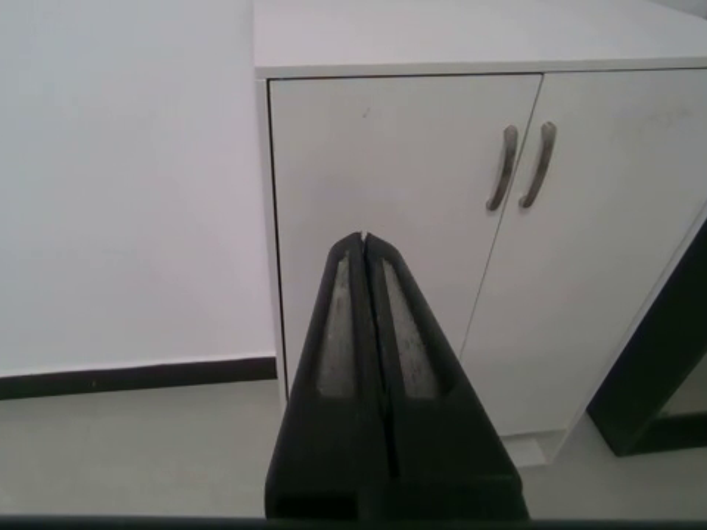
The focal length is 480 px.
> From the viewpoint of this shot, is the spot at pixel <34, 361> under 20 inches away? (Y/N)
N
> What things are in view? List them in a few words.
cabinet, handles, wall, baseboard, floor, gripper
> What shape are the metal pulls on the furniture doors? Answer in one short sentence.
They are slim, gently curved bars.
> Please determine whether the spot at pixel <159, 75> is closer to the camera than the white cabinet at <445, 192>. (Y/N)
N
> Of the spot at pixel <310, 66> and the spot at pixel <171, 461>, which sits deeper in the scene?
It's the spot at pixel <171, 461>.
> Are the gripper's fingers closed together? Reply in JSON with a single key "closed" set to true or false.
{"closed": true}
